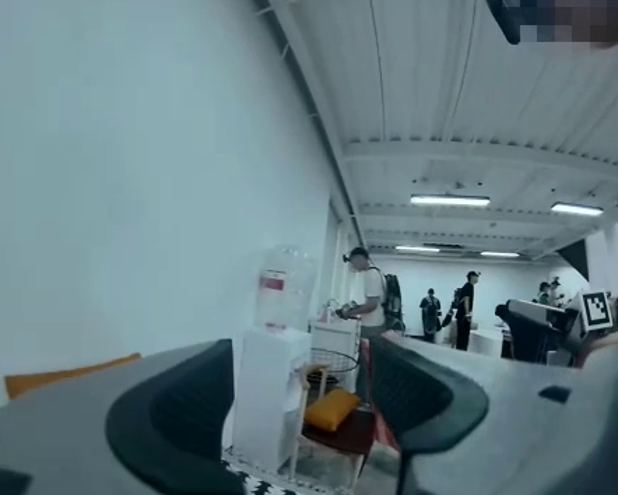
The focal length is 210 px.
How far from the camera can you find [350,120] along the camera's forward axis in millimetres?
2116

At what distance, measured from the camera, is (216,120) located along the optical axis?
82.8 centimetres

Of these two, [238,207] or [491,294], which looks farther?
[491,294]

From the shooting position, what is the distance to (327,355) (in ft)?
6.185

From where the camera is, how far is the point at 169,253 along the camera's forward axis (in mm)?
678

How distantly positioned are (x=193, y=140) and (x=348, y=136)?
2.134 meters

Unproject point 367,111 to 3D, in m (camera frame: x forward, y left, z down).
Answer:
(1.944, -0.623, -1.440)

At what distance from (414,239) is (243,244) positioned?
4.967 metres

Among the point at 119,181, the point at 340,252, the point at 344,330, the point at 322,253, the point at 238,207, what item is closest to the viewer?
the point at 119,181

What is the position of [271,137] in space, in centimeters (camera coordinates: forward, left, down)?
(130.3, 24.9, -74.1)

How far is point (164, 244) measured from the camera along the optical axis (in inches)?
25.78

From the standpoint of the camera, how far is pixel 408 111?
1833 mm

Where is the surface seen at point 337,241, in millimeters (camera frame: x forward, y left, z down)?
(4222, -579, -127)

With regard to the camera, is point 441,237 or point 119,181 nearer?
point 119,181

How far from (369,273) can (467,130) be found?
1.983 m

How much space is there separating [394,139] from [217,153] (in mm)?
2230

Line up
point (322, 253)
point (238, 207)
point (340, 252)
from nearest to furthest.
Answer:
point (238, 207) → point (322, 253) → point (340, 252)

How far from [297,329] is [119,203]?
103.5 centimetres

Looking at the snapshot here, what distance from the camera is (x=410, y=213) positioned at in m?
3.962

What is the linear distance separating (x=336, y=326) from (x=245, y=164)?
171.3cm

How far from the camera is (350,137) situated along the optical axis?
2396 mm

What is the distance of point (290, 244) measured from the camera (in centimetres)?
165.8

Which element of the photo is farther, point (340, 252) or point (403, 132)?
point (340, 252)
